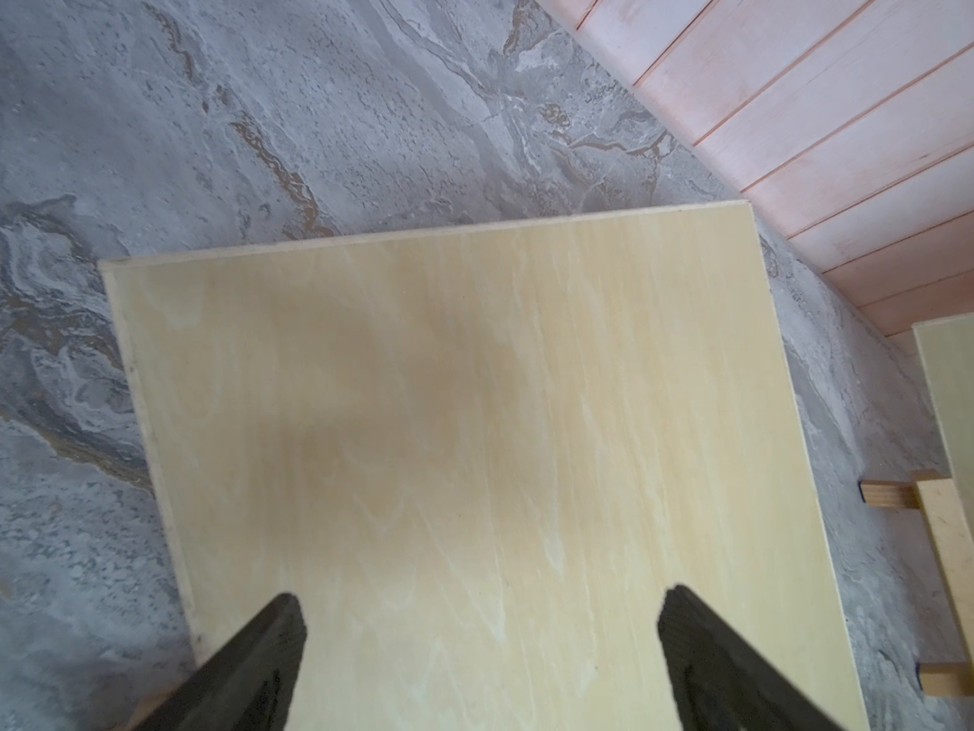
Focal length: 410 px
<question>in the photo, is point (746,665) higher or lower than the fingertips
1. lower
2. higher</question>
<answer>1</answer>
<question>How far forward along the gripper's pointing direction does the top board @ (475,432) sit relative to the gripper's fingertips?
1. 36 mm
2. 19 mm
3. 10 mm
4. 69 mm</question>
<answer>4</answer>
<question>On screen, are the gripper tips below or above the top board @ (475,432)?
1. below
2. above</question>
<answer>1</answer>
